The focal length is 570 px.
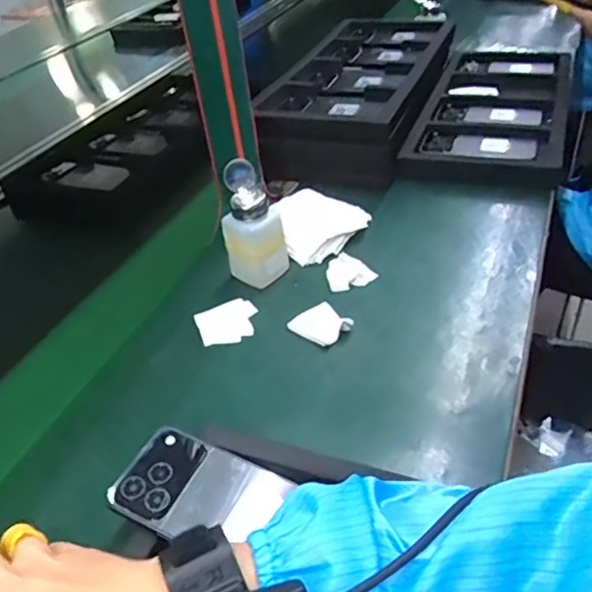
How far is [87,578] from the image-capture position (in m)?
0.296

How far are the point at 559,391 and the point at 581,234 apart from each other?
1.040 ft

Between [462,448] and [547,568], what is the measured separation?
20.1 centimetres

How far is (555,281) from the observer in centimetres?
99.5

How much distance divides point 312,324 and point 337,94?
1.423 feet

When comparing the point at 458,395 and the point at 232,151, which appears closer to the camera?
the point at 458,395

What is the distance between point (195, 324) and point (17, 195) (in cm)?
48.0

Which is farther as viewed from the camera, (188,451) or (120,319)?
(120,319)

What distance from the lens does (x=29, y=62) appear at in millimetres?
2193

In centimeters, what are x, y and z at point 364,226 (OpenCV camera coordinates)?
(8.5, -8.6, 71.2)

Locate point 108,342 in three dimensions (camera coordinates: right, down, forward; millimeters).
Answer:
(-193, 49, 593)

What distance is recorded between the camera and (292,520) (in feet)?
0.985

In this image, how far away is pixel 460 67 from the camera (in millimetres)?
1060

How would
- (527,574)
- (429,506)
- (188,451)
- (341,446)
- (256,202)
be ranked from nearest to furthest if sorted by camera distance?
(527,574)
(429,506)
(188,451)
(341,446)
(256,202)

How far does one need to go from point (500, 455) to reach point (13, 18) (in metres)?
2.266

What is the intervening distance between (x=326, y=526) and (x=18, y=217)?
0.820m

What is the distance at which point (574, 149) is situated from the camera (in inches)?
62.00

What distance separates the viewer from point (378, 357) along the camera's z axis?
0.550 metres

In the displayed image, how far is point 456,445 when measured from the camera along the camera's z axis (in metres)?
0.462

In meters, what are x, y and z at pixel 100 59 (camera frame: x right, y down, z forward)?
(-0.666, -0.804, 2.010)

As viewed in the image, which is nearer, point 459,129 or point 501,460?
point 501,460

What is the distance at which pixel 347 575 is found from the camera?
10.70 inches

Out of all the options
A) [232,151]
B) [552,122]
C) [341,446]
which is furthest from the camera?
[552,122]
